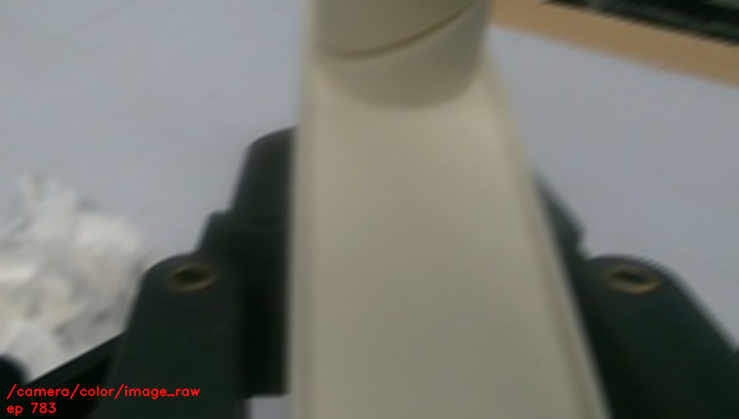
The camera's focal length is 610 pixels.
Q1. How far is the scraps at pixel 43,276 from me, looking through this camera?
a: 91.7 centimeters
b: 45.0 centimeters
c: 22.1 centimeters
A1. c

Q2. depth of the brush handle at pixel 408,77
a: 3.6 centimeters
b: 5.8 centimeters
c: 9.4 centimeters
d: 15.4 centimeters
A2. c

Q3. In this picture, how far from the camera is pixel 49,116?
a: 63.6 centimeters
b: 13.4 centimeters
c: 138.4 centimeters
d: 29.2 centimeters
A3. d

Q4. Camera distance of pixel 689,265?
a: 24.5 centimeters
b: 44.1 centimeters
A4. a

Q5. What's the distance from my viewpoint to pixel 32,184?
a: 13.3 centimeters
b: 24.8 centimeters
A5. b

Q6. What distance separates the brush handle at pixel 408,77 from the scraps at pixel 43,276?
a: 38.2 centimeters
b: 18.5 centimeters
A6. b

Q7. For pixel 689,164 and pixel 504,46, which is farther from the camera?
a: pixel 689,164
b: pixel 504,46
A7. b

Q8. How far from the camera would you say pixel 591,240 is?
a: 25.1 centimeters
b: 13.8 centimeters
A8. a

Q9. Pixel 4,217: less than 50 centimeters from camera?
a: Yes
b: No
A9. a

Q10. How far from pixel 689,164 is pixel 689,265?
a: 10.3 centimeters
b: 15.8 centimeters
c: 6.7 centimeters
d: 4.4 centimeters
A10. c

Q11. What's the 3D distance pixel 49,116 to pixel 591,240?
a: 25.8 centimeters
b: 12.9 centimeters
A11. a

